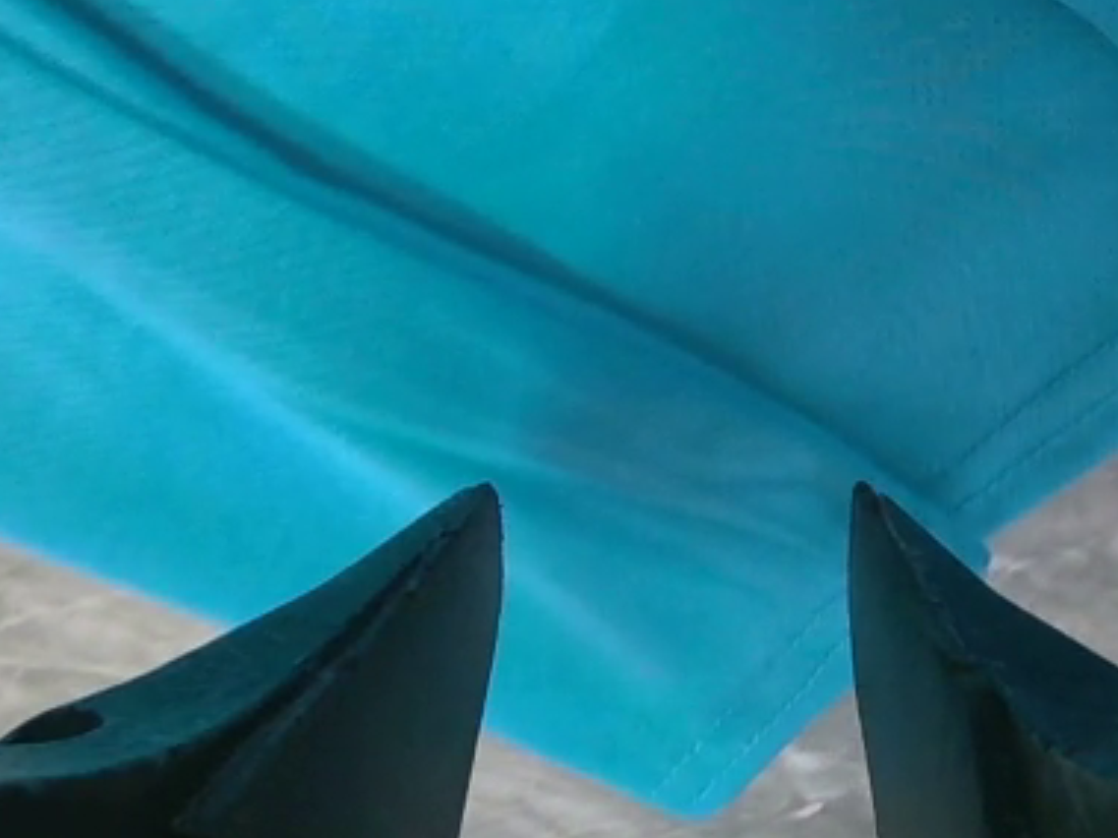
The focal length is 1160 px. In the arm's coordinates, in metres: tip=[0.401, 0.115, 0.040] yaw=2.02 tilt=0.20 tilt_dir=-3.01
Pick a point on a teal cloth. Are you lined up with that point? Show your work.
Teal cloth: at (671, 104)
Going straight down, the gripper lands at: (664, 401)
Gap right in the picture: about 0.002 m
Gap up in the picture: about 0.045 m
Picture right, in the arm's axes = (cos(yaw), sin(yaw)) = (cos(2.02), sin(2.02)) = (-0.434, 0.901)
Picture up, in the arm's axes = (-sin(yaw), cos(yaw)) = (-0.901, -0.434)
Move = gap right * picture right + gap up * picture up = 0.002 * (-0.434, 0.901) + 0.045 * (-0.901, -0.434) = (-0.041, -0.018) m
Goal = tip + move = (0.401, 0.115) + (-0.041, -0.018) = (0.360, 0.097) m
Length of the move = sqrt((-0.041)^2 + (-0.018)^2) = 0.045 m
Lined up (within 0.02 m)? 0.045 >= 0.02, so no
